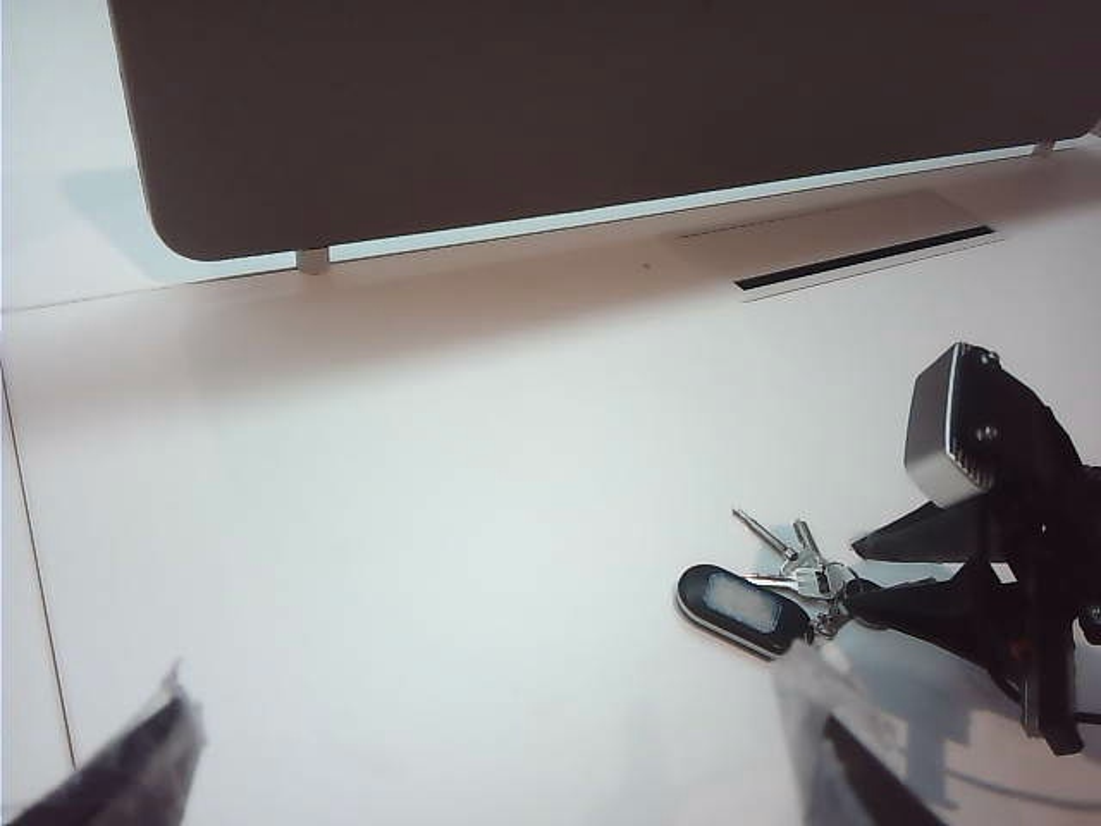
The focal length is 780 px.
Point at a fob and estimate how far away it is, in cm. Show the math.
Position in the image: (744, 611)
Opposite edges: (678, 581), (798, 638)
Apparent size = √((798 - 678)² + (638 - 581)²) = 133 px
Actual size ≈ 6.3 cm
Distance = focal length × actual size / apparent size = 780 × 6.3 / 133 = 36.9 cm
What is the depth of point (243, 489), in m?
0.415
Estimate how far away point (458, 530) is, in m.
0.416
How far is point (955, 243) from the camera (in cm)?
79.3
